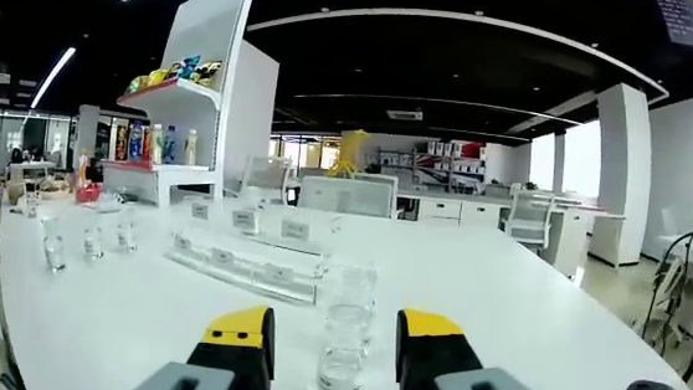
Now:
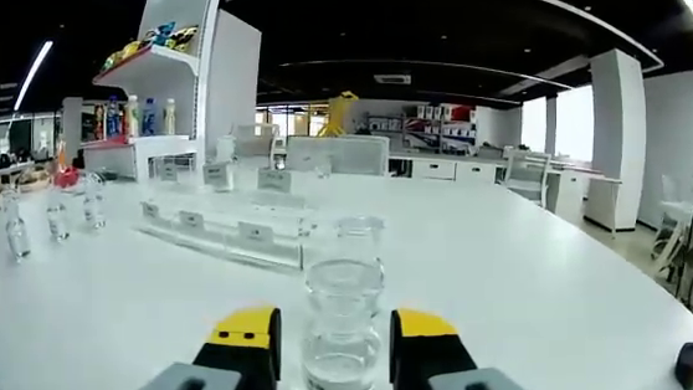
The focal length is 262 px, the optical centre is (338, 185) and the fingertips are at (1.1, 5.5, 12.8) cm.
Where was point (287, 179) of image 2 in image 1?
[306, 231]
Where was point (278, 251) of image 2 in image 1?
[297, 288]
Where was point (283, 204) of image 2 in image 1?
[302, 248]
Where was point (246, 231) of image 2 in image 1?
[272, 271]
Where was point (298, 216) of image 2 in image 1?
[315, 262]
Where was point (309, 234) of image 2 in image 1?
[322, 277]
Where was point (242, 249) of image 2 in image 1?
[266, 284]
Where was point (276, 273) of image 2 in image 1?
[294, 306]
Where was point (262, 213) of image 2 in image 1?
[284, 256]
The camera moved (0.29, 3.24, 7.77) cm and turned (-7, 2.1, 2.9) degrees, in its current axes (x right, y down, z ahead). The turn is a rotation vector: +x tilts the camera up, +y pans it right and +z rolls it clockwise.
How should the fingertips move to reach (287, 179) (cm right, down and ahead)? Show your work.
Same point in image 1: (306, 231)
Lens distortion: small
With the camera's turn undone = (306, 231) rotated by (7, -2.1, -2.9) degrees = (298, 200)
Shift in y = 200 − 179 = 21 px
Pixels from centre = 200 − 185 = 15 px
Depth = (focal length × move down − pixels from centre × move ahead) / shift = (262 × 3.24 − 15 × 7.77) / 21 = (848.88 − 116.55) / 21 = 732.33 / 21 = 34.9 cm
Right of the camera = (x − centre x) × depth / focal length = (287 − 338) × 34.9 / 262 = -6.8 cm
Down from the camera = (y − centre y) × depth / focal length = (179 − 185) × 34.9 / 262 = -0.8 cm
From the fingertips = (right, down, depth) − fingertips = (-6.8, -0.8, 34.9) − (1.1, 5.5, 12.8) = (-7.9, -6.3, 22.1) cm
Would the fingertips close on that exact spot? no
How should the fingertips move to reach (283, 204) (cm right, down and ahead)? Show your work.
Same point in image 1: (302, 248)
Lens distortion: too large to triangulate
Depth ≈ 33.7 cm
Right of the camera = (x − centre x) × depth / focal length = (283 − 338) × 33.7 / 262 = -7.1 cm
Down from the camera = (y − centre y) × depth / focal length = (204 − 185) × 33.7 / 262 = 2.4 cm
From the fingertips = (right, down, depth) − fingertips = (-7.1, 2.4, 33.7) − (1.1, 5.5, 12.8) = (-8.2, -3.1, 20.9) cm
Would the fingertips close on that exact spot? no
